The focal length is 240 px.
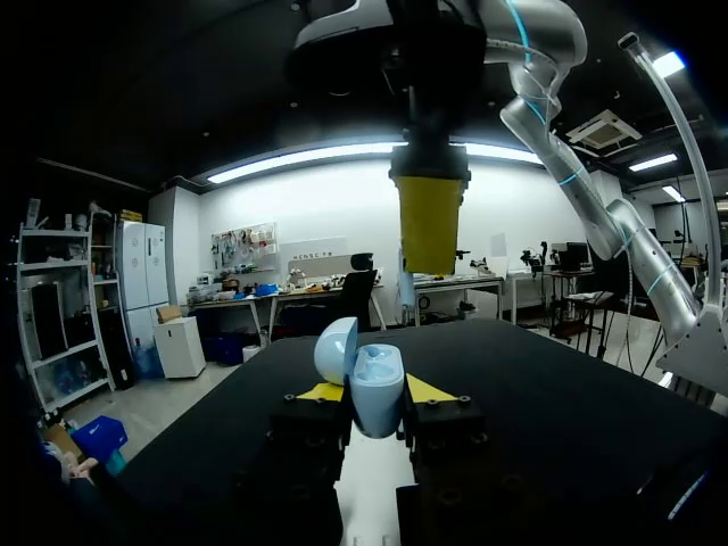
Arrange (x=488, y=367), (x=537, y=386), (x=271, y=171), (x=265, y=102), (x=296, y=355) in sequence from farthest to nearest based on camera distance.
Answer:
1. (x=271, y=171)
2. (x=265, y=102)
3. (x=296, y=355)
4. (x=488, y=367)
5. (x=537, y=386)

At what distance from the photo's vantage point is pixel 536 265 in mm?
2589

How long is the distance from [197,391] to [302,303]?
1.594m

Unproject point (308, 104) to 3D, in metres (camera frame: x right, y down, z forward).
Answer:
(-0.929, -2.356, 2.336)

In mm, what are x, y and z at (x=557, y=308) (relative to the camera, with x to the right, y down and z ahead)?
(2402, 302, 2606)

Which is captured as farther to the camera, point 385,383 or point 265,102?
point 265,102

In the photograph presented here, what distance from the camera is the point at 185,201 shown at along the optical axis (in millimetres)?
2663

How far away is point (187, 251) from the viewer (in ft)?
8.956

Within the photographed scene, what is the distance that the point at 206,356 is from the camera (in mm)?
2323

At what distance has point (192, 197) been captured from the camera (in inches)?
111.11

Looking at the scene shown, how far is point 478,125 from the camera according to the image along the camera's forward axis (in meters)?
2.637

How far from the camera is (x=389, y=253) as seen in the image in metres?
3.083

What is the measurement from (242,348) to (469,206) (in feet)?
11.359

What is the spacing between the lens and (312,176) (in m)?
3.057

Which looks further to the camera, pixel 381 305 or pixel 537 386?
pixel 381 305

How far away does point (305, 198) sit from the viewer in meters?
3.057

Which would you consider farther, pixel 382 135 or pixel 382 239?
pixel 382 239

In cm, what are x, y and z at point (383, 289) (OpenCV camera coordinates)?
(3.9, 3.8, 310.2)

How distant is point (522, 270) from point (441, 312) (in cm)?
125.6

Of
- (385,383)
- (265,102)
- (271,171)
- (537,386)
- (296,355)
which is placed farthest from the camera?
(271,171)

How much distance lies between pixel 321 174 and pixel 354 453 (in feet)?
11.325

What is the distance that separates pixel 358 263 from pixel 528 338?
5.746 feet

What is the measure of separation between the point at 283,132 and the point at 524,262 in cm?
362.5
